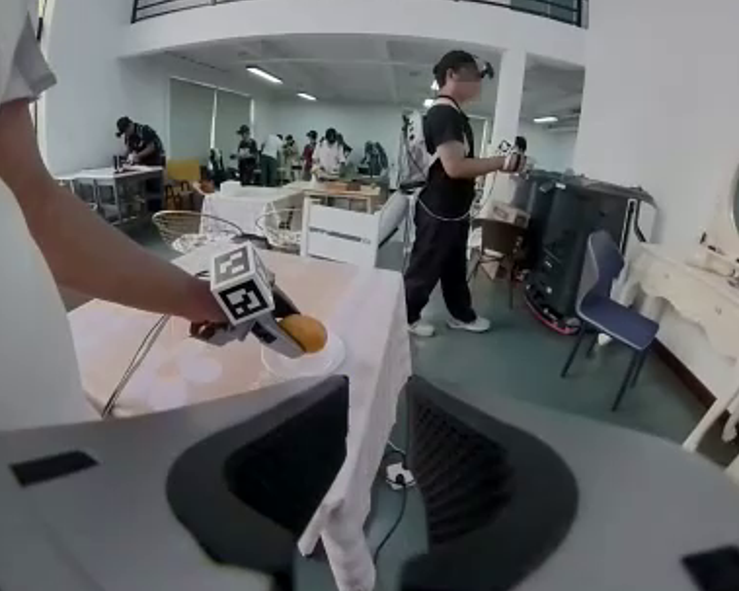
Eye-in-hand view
Q1. What is the depth value of pixel (x=472, y=82)?
A1. 3.8 feet

Q2. Depth estimate for pixel (x=209, y=355), please.
A2. 1.7 feet

Q3. For this image, determine the depth of pixel (x=309, y=119).
A3. 15.4 feet

Q4. Compare the depth of pixel (x=539, y=363) and pixel (x=457, y=100); which is closer to the camera?
A4. Pixel (x=457, y=100)

